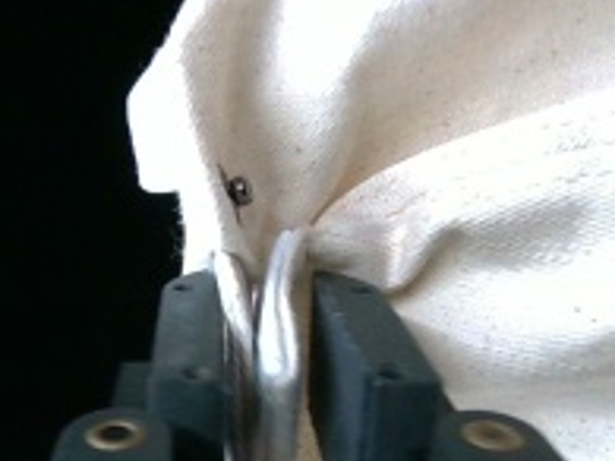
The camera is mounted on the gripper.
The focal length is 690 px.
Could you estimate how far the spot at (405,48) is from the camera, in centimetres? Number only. 11
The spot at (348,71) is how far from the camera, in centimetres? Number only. 10
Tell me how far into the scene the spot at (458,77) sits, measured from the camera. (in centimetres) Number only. 12
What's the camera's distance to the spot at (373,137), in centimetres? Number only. 11
